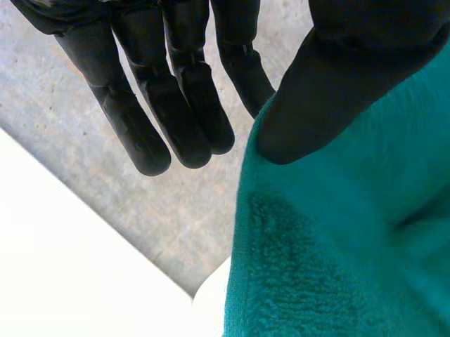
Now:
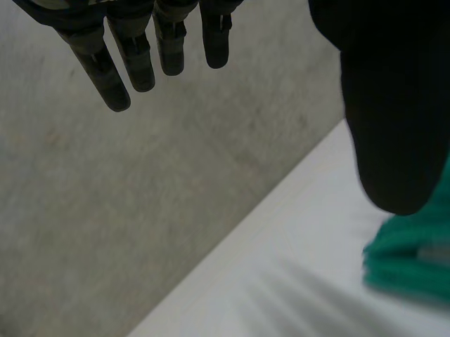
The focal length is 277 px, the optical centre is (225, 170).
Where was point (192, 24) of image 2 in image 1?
out of view
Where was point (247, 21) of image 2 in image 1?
out of view
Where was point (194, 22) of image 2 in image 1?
out of view
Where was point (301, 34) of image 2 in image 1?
out of view
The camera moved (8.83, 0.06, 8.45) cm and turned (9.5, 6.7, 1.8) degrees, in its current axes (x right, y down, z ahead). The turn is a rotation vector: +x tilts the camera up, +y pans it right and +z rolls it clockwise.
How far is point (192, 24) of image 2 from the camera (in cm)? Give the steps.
Match in image 1: out of view, so can't triangulate
Depth ≈ 62.5 cm
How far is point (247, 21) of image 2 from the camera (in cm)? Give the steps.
Match in image 1: out of view, so can't triangulate
Depth ≈ 65.2 cm
